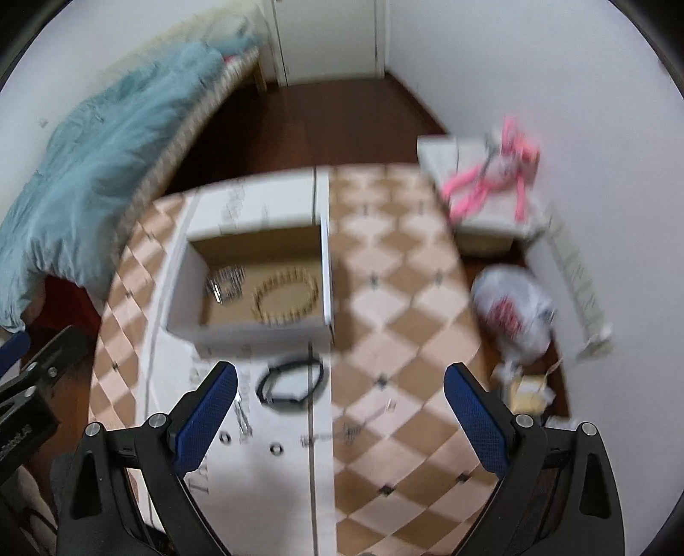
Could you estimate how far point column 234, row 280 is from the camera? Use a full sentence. The depth of point column 234, row 280 is 32.5 centimeters.
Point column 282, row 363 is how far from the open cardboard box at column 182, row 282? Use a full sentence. The distance of the open cardboard box at column 182, row 282 from point column 282, row 363 is about 15.0 centimeters.
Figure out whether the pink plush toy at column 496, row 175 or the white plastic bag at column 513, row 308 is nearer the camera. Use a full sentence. Between the white plastic bag at column 513, row 308 and the pink plush toy at column 496, row 175, the one closer to the camera is the white plastic bag.
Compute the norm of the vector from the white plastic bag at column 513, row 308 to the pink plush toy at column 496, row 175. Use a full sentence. The actual distance between the white plastic bag at column 513, row 308 and the pink plush toy at column 496, row 175 is close to 40.9 centimeters.
